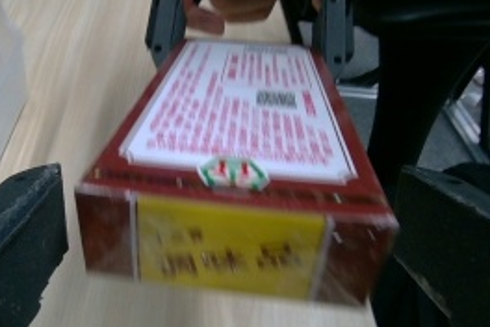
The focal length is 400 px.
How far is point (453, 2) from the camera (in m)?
0.35
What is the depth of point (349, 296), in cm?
8.2
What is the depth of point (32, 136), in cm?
27.6
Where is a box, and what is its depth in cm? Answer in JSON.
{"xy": [232, 203], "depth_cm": 7.8}
